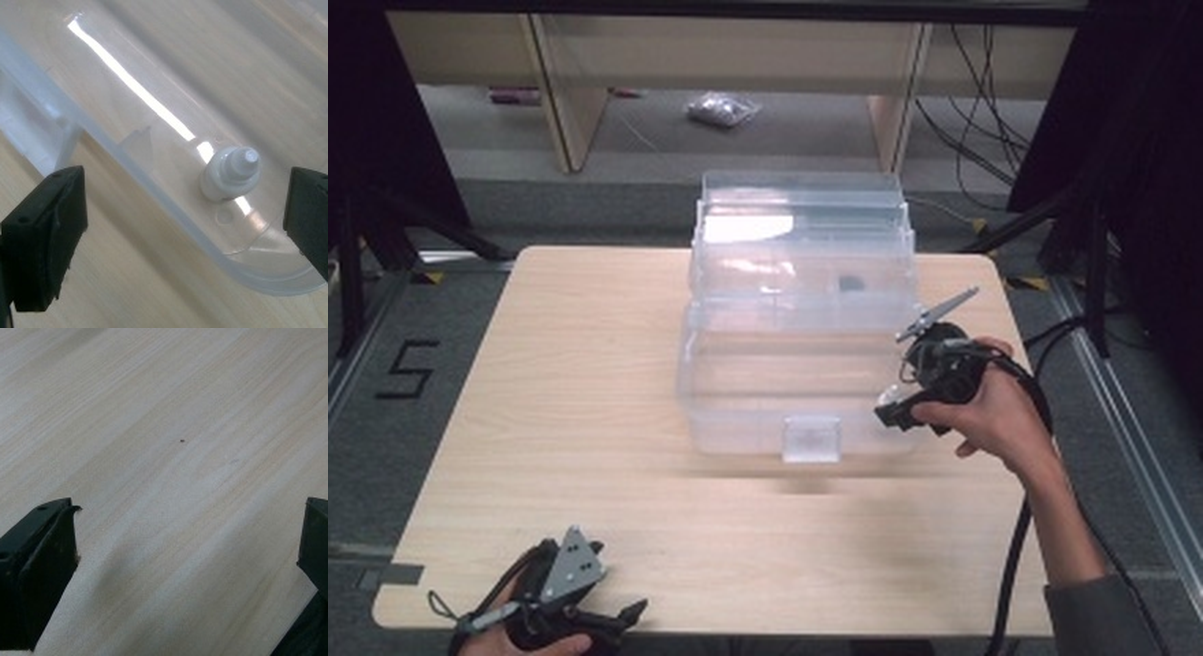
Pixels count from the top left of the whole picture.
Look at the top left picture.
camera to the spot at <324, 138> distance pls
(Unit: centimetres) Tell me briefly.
From the lens, the spot at <324, 138> is about 23.6 cm away.

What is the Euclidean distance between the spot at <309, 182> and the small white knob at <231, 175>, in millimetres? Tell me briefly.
Going straight from the spot at <309, 182> to the small white knob at <231, 175> covers 72 mm.

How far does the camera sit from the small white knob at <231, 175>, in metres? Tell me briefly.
The small white knob at <231, 175> appears at a camera distance of 0.160 m.

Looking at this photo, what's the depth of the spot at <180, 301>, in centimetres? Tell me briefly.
Relative to the camera, the spot at <180, 301> sits at a depth of 21.1 cm.

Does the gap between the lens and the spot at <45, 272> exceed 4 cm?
yep

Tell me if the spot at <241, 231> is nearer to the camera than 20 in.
yep

